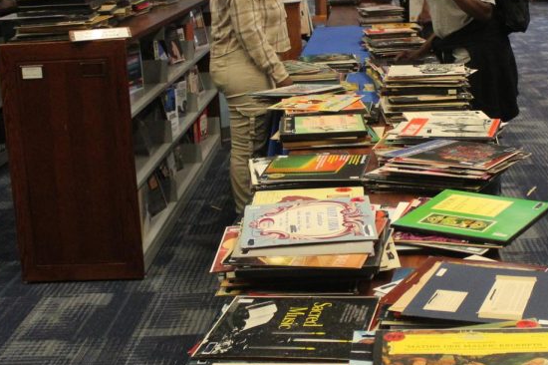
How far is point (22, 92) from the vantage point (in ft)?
14.1

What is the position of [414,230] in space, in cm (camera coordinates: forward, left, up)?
(213, -32, -11)

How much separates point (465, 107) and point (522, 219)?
4.16ft

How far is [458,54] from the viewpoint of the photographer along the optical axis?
4.20 meters

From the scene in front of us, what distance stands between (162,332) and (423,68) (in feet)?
4.80

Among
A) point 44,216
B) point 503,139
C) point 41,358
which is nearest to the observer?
point 41,358

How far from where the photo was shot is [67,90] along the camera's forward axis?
430cm

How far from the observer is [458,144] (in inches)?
105

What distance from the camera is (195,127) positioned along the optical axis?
20.7ft

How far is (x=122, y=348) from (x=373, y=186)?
1.62 m

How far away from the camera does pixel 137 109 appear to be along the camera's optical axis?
15.1ft

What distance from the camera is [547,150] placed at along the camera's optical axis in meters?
6.47

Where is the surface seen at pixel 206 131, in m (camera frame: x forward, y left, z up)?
(6.95, 0.48, 0.37)

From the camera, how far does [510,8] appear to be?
13.5 ft

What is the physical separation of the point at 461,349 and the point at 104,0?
382 cm

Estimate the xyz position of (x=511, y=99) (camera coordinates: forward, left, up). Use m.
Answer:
(4.24, -1.07, 0.38)

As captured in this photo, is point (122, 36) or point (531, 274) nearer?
point (531, 274)

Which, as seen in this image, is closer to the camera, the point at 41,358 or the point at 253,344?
the point at 253,344

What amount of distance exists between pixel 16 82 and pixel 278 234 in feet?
8.73

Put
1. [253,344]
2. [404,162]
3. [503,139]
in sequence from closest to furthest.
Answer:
1. [253,344]
2. [404,162]
3. [503,139]

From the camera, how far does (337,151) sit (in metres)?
2.79

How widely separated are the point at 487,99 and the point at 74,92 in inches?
71.9

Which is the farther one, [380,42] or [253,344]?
[380,42]
